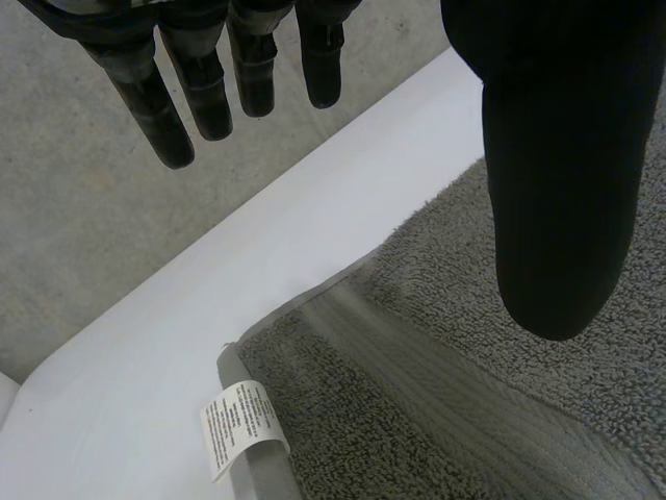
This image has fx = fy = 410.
closer one (point <529, 345>, point <360, 158>)	point <529, 345>
estimated depth of point <84, 104>	20.2 inches
range to point <387, 276>	11.0 inches
closer to camera (point <393, 329> vs point <238, 189>)	point <393, 329>
